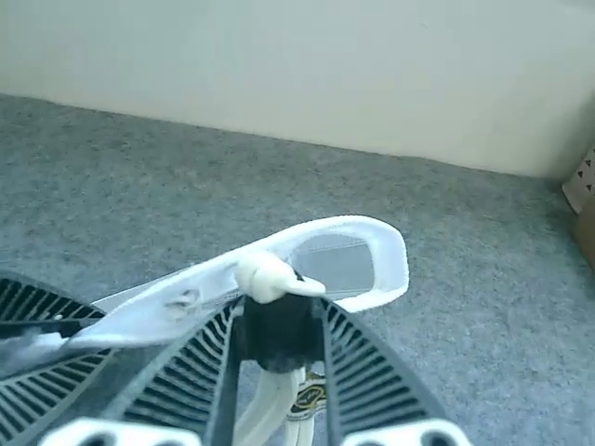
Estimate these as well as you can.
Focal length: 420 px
Camera-to-spot at pixel x=441, y=47 range? In centimetres, please. Reply in plain English. The range from the camera to the spot at pixel x=441, y=47 is 46.2 centimetres.
Can you tell me which is farther away, the spot at pixel x=573, y=111 or the small white knob located at x=264, y=276? Reply in plain English. Between the spot at pixel x=573, y=111 and the small white knob located at x=264, y=276, the one lying at greater depth is the spot at pixel x=573, y=111.
Guess how far the spot at pixel x=399, y=60 is from the lens. In centimetres, please. Reply in plain English. The spot at pixel x=399, y=60 sits 47.3 centimetres from the camera.
is the spot at pixel x=76, y=310 further away than 39 centimetres from cam
True or false? false
What depth does the camera see the spot at pixel x=428, y=47 at? In centimetres, please. Reply in plain English. From the lens, the spot at pixel x=428, y=47 is about 46.2 centimetres away.
Measure the straight-line distance from the spot at pixel x=76, y=310 to the small white knob located at x=264, y=276. In centimetres, please. Reply in plain English. Taking depth into account, the spot at pixel x=76, y=310 and the small white knob located at x=264, y=276 are 9.5 centimetres apart.
How far off is the spot at pixel x=40, y=55 from whoever took this picture? In centimetres, please. Reply in plain English. In camera coordinates, the spot at pixel x=40, y=55 has a depth of 48.7 centimetres.
In this photo, does the spot at pixel x=450, y=29 lie less than 100 centimetres from the point the shot was taken from? True or false? true
